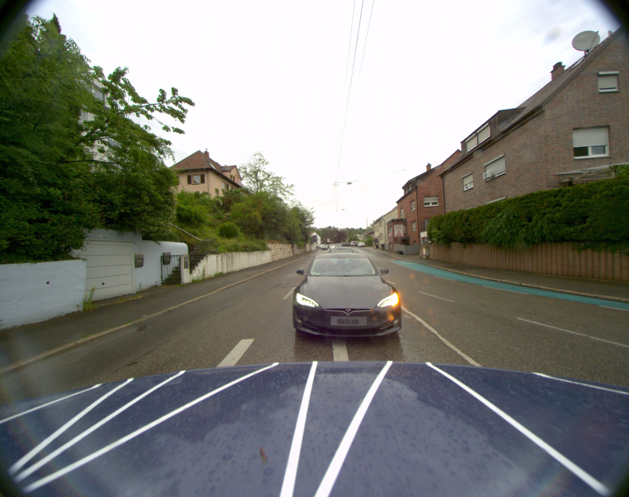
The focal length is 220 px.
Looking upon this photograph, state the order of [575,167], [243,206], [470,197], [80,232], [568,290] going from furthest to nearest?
[243,206] > [470,197] > [575,167] > [568,290] > [80,232]

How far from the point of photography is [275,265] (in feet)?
70.5

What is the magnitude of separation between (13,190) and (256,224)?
1632 centimetres

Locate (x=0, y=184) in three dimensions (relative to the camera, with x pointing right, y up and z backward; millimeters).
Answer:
(-6963, 1469, -4885)

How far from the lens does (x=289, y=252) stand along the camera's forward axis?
33.6 meters

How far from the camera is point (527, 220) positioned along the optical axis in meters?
10.7

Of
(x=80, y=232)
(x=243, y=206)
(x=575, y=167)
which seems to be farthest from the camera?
(x=243, y=206)

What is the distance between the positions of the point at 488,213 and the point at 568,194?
3.28 m

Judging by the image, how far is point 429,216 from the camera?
27.9 meters

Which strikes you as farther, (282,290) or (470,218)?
(470,218)

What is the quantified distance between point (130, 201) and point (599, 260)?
18946mm

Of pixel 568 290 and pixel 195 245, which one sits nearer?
pixel 568 290

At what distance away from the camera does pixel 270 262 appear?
23918 millimetres

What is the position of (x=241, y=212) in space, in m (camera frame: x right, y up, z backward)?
(-7.17, 3.74, -21.35)

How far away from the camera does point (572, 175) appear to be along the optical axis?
11718 mm

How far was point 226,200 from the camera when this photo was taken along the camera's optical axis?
25344mm

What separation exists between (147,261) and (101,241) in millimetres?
2110

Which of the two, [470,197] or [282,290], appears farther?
[470,197]

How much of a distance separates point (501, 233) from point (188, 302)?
15151mm

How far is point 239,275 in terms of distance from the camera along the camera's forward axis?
1495 centimetres

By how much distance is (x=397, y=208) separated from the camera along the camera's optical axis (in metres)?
43.6

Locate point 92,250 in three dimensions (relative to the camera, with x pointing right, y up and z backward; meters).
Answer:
(-7.76, 0.03, -7.69)

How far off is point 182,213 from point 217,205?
1305 cm
